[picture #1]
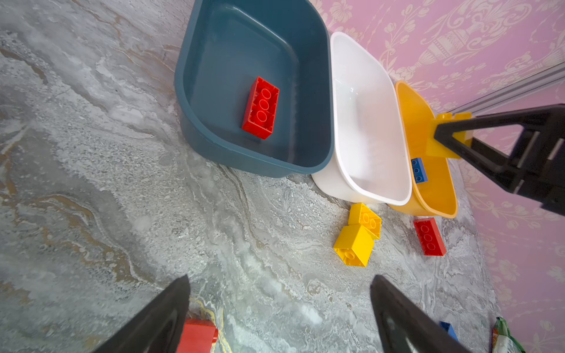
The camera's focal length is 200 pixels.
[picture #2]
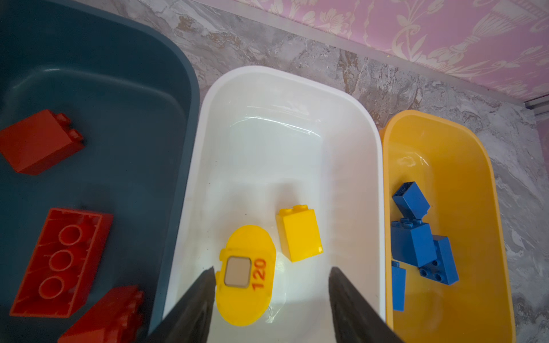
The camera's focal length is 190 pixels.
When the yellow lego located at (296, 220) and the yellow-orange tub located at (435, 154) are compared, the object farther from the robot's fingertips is the yellow-orange tub.
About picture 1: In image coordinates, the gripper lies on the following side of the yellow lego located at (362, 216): left.
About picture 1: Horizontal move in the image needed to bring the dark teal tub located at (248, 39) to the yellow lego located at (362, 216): right.
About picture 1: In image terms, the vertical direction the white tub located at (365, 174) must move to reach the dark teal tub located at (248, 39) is up.
